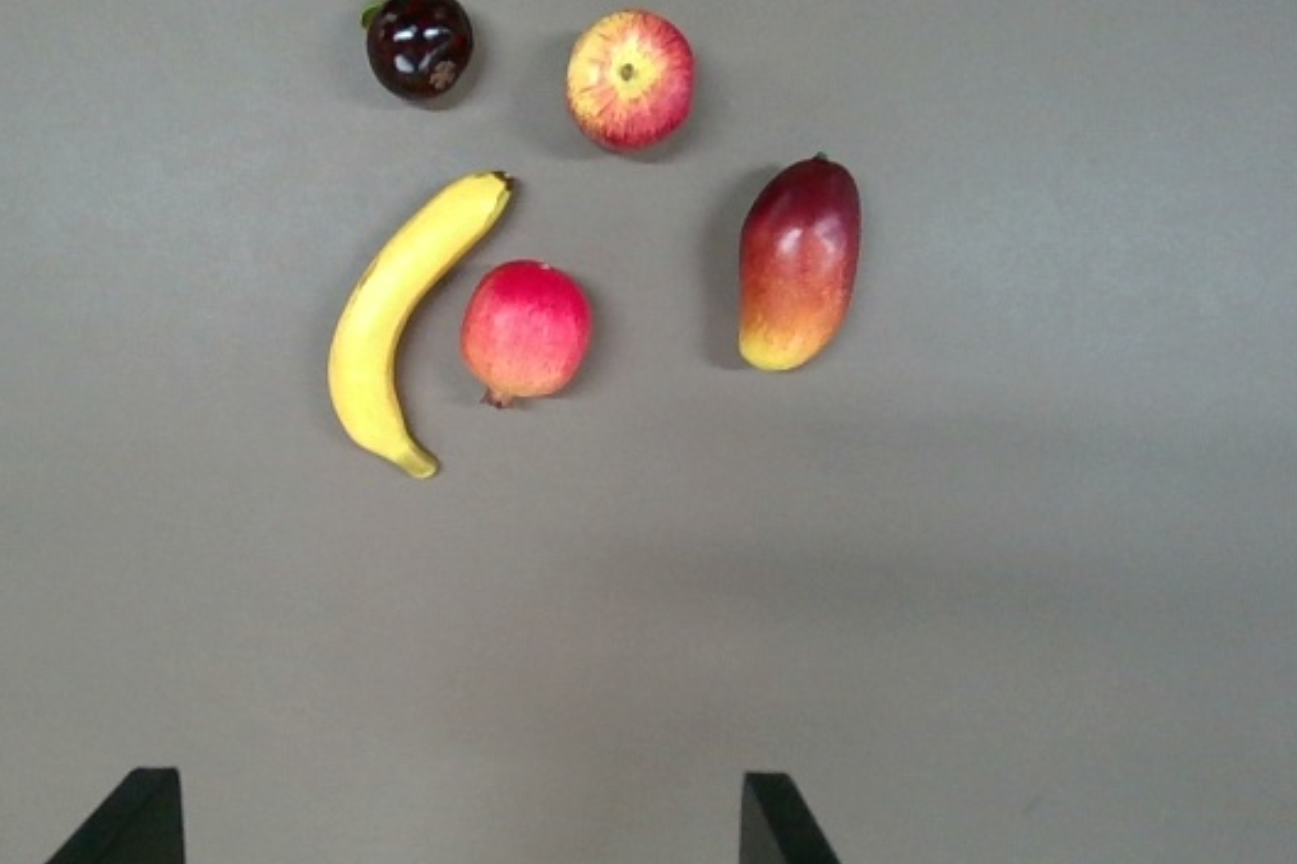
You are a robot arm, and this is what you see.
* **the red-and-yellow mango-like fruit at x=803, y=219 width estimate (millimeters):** 65
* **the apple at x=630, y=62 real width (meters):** 0.068
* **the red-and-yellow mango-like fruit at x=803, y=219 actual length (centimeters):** 11.4
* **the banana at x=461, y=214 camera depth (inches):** 21.7
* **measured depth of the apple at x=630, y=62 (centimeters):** 49.8
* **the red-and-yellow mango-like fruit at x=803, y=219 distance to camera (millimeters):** 522
